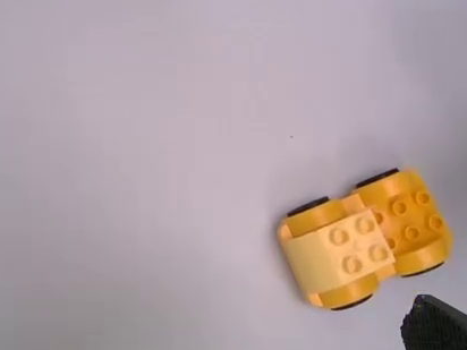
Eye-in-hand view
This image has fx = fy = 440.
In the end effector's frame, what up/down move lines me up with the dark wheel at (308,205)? Down 0.069 m.
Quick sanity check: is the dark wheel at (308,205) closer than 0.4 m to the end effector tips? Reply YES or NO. YES.
